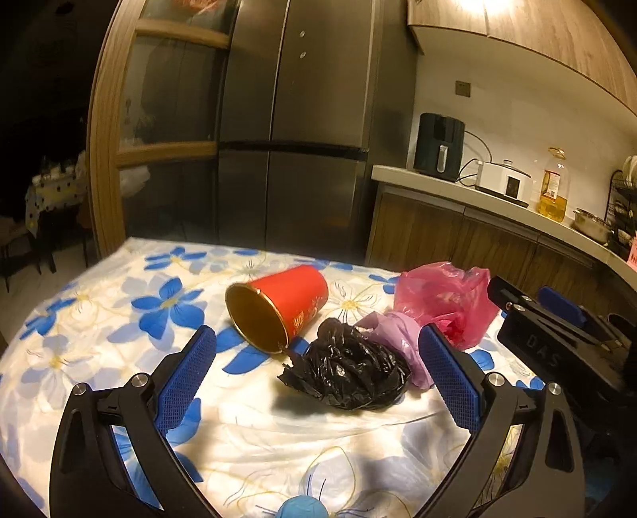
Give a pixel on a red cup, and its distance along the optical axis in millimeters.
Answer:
(279, 307), 185 millimeters

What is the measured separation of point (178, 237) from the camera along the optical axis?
1.105 metres

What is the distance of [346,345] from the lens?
17.4 centimetres

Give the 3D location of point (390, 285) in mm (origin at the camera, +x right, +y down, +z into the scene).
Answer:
(108, 36, 348)

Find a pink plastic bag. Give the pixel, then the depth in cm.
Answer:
(446, 303), 20.6 cm

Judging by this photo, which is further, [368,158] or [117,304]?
[368,158]

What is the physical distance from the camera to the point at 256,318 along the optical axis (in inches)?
8.75

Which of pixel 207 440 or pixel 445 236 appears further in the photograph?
pixel 445 236

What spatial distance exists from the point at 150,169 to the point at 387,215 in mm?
999

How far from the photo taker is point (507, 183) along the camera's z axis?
0.724m

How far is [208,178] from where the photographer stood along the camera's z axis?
44.39 inches

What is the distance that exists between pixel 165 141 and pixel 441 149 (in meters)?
1.209

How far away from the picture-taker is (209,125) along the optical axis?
1.013m

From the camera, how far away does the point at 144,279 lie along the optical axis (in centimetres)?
27.2

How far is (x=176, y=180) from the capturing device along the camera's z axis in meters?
0.986

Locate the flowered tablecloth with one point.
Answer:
(100, 319)

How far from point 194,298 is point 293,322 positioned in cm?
14.0

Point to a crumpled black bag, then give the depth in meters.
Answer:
(346, 371), 0.153 meters

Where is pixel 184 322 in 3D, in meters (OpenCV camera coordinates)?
(-0.135, 0.063, 0.219)

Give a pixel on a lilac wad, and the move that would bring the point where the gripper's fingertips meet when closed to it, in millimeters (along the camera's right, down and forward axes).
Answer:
(398, 335), offset (68, 27, 59)

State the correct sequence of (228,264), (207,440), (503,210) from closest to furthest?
(207,440) < (228,264) < (503,210)

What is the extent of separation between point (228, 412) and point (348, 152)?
0.728 m
